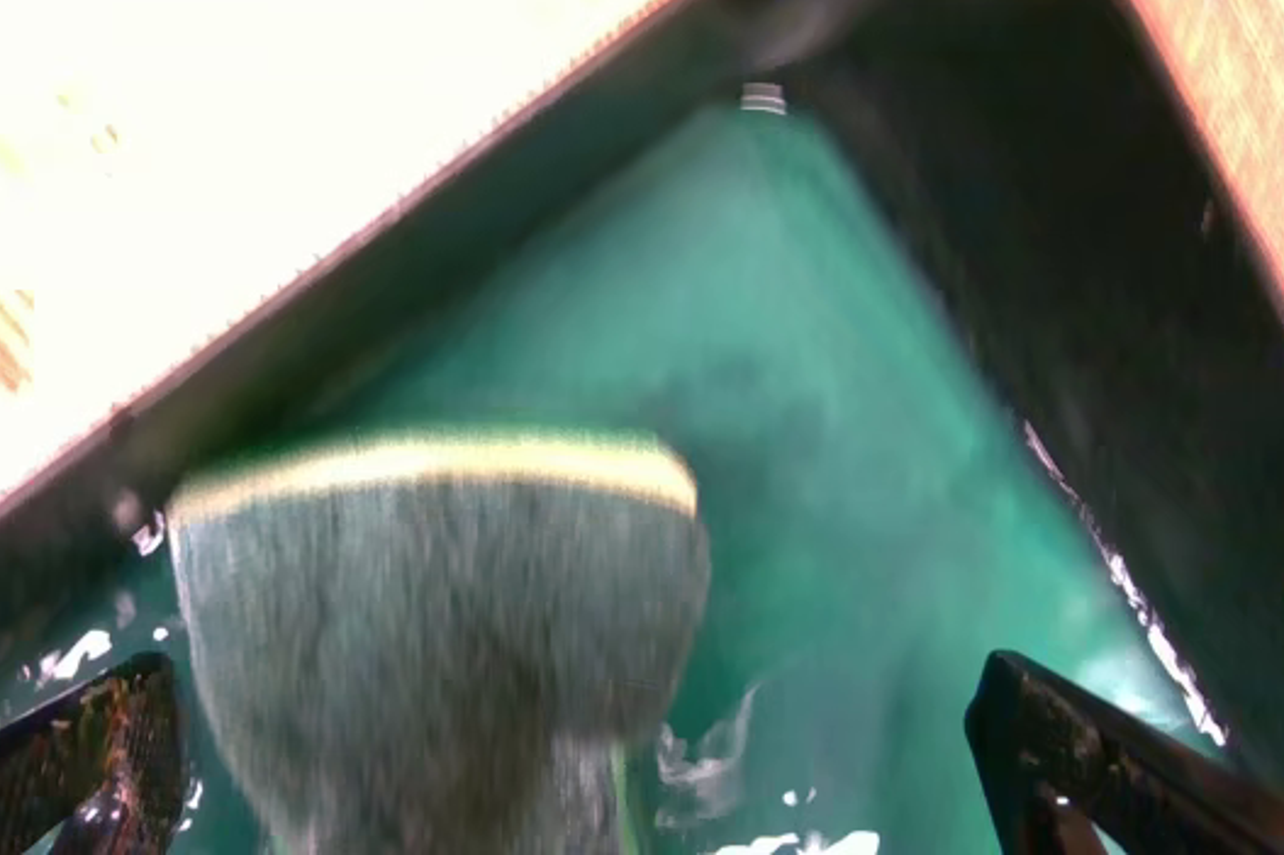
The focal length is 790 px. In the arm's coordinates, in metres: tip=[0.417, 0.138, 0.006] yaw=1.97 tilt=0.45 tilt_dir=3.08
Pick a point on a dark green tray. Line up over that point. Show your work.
Dark green tray: at (824, 366)
Where the gripper would land: (573, 698)
Error right in the image ~ 0.041 m
Error up in the image ~ 0.040 m
Image right, in the arm's axes = (cos(yaw), sin(yaw)) = (cos(1.97), sin(1.97)) = (-0.389, 0.921)
Image up, in the arm's axes = (-sin(yaw), cos(yaw)) = (-0.921, -0.389)
Move = error right * image right + error up * image up = 0.041 * (-0.389, 0.921) + 0.040 * (-0.921, -0.389) = (-0.053, 0.022) m
Target = tip + move = (0.417, 0.138) + (-0.053, 0.022) = (0.364, 0.160) m
Length of the move = sqrt((-0.053)**2 + 0.022**2) = 0.057 m
Lined up before the move (within 0.02 m)? 0.057 >= 0.02, so no
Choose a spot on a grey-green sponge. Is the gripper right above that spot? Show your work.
Grey-green sponge: at (437, 636)
Where the gripper would land: (573, 698)
Error right in the image ~ -0.016 m
Error up in the image ~ 0.012 m
Image right, in the arm's axes = (cos(yaw), sin(yaw)) = (cos(1.97), sin(1.97)) = (-0.389, 0.921)
Image up, in the arm's axes = (-sin(yaw), cos(yaw)) = (-0.921, -0.389)
Move = error right * image right + error up * image up = -0.016 * (-0.389, 0.921) + 0.012 * (-0.921, -0.389) = (-0.005, -0.019) m
Target = tip + move = (0.417, 0.138) + (-0.005, -0.019) = (0.412, 0.119) m
Length of the move = sqrt((-0.005)**2 + (-0.019)**2) = 0.01965 m
Lined up (within 0.02 m)? 0.01965 < 0.02, so yes
